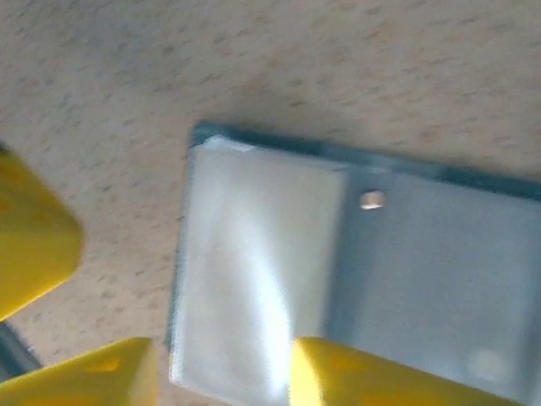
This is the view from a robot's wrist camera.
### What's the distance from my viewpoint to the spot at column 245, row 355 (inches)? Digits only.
8.0

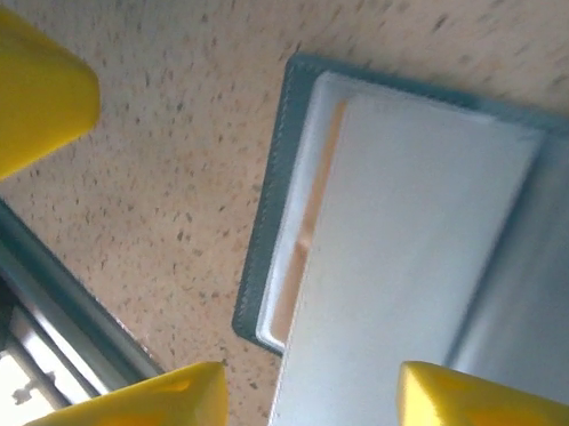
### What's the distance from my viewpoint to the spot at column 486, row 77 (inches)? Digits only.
4.7

